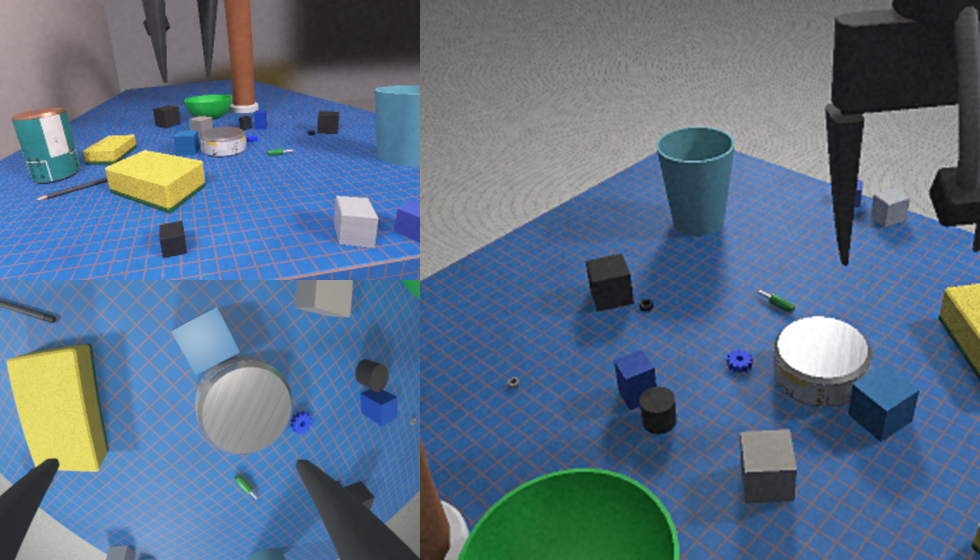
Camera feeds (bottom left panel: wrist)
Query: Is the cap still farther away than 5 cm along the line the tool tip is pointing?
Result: Yes
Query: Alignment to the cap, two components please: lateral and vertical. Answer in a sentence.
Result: Translate 19.3 cm to the right and 1.5 cm up.
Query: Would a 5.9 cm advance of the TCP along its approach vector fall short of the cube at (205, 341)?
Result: Yes
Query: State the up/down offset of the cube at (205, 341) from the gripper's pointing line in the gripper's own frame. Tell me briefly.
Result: Estimate: 3.5 cm up.
